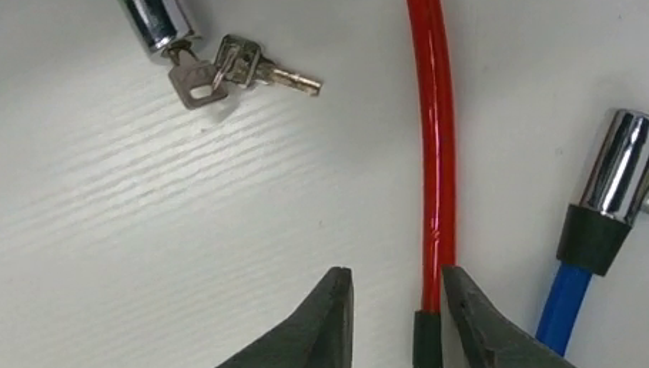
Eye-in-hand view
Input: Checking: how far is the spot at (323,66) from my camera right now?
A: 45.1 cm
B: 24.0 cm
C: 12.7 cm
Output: B
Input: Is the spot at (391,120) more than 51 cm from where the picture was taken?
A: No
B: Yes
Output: A
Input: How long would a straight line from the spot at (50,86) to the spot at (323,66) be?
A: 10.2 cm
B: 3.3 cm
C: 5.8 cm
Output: A
